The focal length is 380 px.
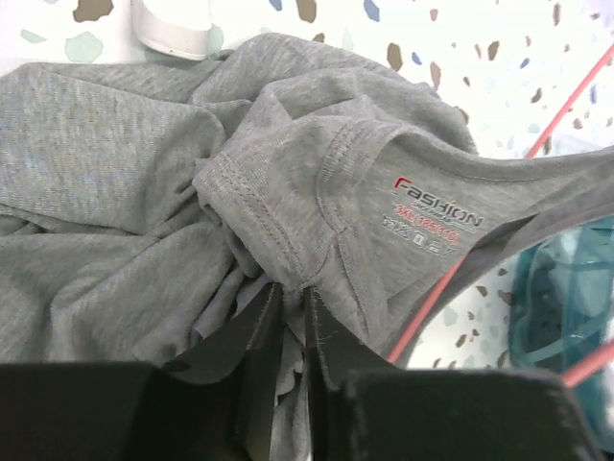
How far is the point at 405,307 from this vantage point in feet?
0.561

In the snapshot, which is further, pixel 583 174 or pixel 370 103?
pixel 370 103

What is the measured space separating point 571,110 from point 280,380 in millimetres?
400

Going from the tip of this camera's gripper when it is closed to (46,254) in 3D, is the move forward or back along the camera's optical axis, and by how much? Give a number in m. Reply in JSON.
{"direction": "back", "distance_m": 0.018}

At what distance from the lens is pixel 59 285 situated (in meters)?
0.139

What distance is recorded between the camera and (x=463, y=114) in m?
0.294

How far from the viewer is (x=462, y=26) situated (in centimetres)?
28.5

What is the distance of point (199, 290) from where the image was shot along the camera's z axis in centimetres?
15.8

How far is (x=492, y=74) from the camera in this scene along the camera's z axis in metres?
0.308

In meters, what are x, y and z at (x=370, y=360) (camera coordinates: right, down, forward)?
(0.012, 0.027, 0.080)

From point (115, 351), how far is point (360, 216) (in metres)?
0.116

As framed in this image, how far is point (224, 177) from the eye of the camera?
125mm

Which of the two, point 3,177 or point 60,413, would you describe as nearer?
point 60,413

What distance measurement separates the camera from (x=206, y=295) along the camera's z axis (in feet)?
0.520

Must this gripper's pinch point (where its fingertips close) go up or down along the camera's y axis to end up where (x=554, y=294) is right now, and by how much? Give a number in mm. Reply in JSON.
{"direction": "down", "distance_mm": 28}

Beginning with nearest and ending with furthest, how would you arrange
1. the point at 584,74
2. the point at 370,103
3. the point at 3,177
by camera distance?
the point at 3,177 → the point at 370,103 → the point at 584,74

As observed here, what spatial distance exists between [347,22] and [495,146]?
0.557 feet

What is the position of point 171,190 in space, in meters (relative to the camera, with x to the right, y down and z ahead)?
(-0.063, -0.019, 0.165)

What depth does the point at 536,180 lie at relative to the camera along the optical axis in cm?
15.3

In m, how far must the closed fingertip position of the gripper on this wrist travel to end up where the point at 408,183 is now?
0.065

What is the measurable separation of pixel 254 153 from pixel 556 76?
36.6 centimetres

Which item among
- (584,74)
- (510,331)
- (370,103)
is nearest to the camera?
(370,103)

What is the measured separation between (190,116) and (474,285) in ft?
0.872

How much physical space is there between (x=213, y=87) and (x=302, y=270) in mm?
101

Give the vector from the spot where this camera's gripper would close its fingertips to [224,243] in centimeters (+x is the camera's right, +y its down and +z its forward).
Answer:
(-2.9, -2.0, 1.0)

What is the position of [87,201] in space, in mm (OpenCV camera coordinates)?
(-84, -12, 138)
